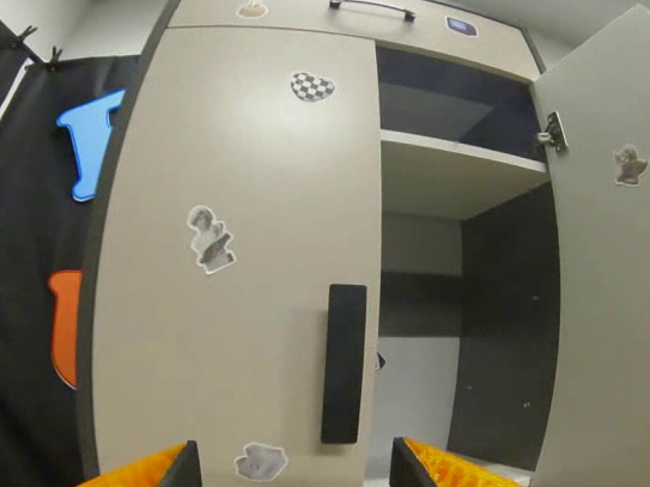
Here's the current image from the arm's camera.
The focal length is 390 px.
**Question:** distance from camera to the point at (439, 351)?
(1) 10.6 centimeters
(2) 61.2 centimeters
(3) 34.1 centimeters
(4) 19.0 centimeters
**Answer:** (2) 61.2 centimeters

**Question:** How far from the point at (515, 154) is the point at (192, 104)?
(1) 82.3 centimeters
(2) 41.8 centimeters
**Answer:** (2) 41.8 centimeters

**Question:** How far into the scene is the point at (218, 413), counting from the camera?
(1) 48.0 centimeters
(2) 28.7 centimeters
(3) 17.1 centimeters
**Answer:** (2) 28.7 centimeters

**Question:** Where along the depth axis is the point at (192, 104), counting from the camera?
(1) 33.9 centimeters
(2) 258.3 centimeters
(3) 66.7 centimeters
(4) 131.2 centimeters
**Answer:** (1) 33.9 centimeters

